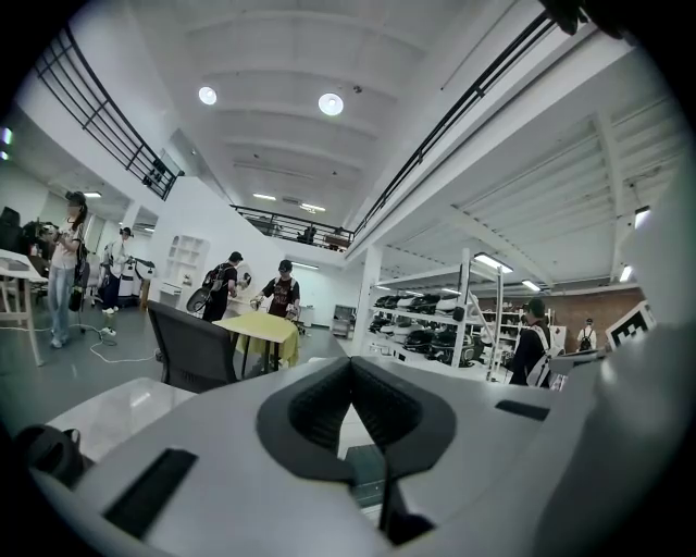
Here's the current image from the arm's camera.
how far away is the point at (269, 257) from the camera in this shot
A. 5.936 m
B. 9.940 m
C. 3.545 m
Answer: C.
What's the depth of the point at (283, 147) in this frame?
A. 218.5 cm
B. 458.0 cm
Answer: B.
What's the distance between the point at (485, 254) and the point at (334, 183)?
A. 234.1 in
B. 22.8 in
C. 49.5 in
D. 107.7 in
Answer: A.
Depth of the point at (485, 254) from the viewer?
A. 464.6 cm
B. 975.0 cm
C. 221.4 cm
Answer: C.
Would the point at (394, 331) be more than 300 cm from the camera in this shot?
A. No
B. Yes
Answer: A.
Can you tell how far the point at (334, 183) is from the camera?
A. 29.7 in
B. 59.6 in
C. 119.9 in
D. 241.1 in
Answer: D.
